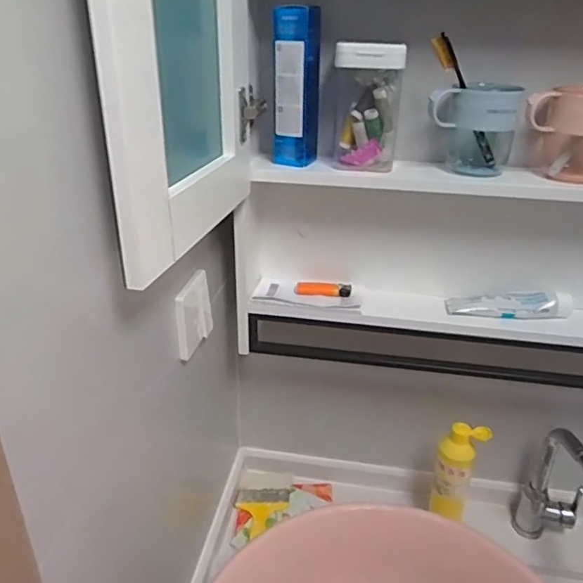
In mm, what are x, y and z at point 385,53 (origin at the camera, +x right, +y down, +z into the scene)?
(105, -267, 604)

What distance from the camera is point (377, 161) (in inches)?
27.25

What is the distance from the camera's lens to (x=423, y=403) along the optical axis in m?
0.922

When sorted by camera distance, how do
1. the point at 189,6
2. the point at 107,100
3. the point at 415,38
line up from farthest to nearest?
the point at 415,38
the point at 189,6
the point at 107,100

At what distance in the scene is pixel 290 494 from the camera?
3.107 ft

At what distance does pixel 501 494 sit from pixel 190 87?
0.816m

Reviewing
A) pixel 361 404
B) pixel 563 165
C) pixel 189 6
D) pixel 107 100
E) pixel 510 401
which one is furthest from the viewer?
pixel 361 404

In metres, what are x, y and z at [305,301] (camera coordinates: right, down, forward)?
(0.021, 0.015, 0.788)

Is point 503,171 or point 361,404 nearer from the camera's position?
point 503,171

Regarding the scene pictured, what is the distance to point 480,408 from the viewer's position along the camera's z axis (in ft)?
2.934

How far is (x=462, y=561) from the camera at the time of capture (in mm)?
667

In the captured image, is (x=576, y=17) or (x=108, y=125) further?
(x=576, y=17)

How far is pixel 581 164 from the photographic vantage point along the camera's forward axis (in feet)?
2.211

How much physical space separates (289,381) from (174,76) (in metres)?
0.563

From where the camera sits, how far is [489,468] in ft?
3.062

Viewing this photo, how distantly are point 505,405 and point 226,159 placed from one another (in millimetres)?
602

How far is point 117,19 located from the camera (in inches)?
14.08

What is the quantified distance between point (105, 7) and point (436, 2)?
1.675 ft

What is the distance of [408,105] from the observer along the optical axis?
2.462 feet

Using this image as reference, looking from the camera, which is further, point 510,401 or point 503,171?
point 510,401

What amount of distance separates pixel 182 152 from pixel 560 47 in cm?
47.7

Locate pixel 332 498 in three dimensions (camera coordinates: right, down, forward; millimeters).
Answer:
(72, 366, 951)

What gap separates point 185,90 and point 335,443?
667 millimetres
